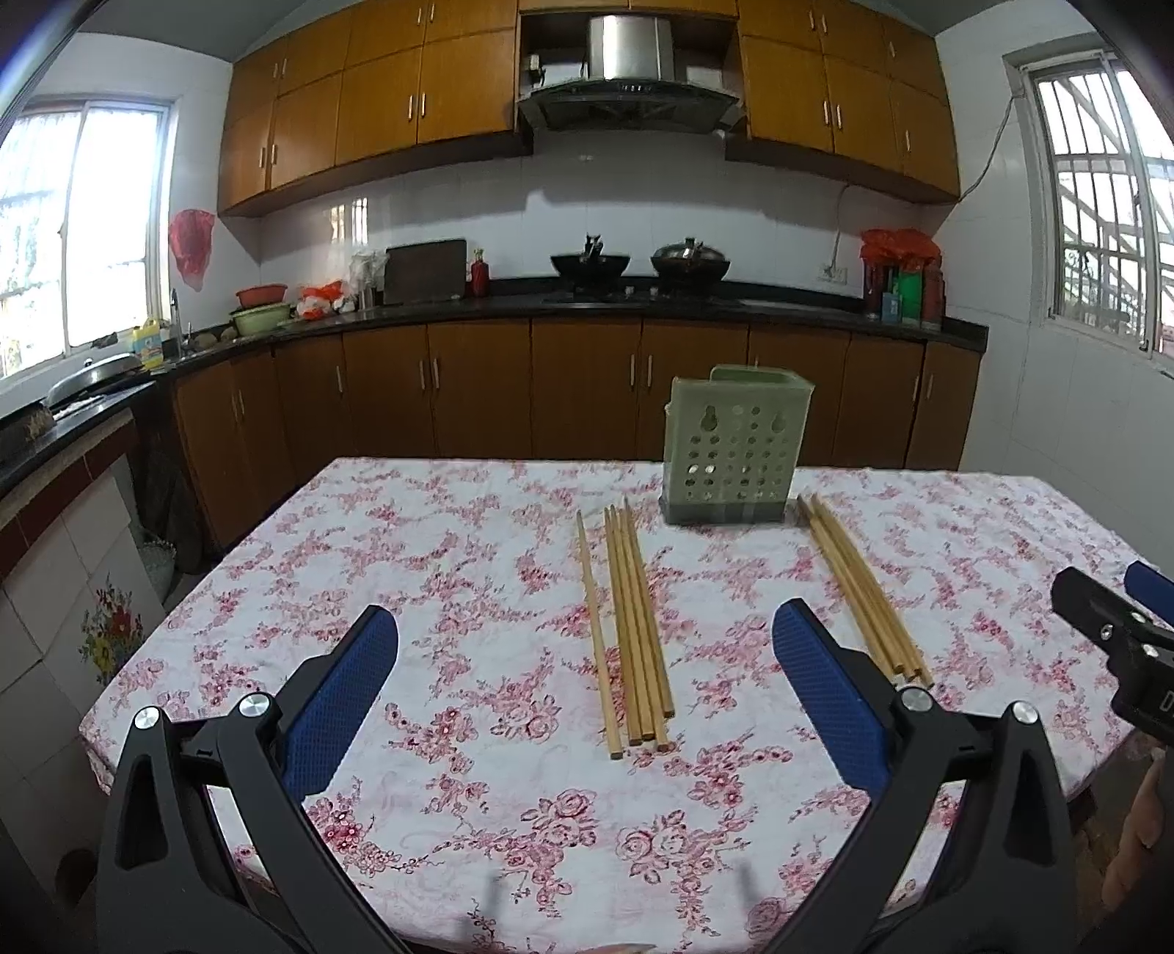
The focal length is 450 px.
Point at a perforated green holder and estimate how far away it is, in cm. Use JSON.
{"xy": [735, 425], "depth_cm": 39.5}
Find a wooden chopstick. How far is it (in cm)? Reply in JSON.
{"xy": [585, 555], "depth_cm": 38.9}
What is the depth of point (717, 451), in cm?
40.5
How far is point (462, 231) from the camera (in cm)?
187.8
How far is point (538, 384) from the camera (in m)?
1.586
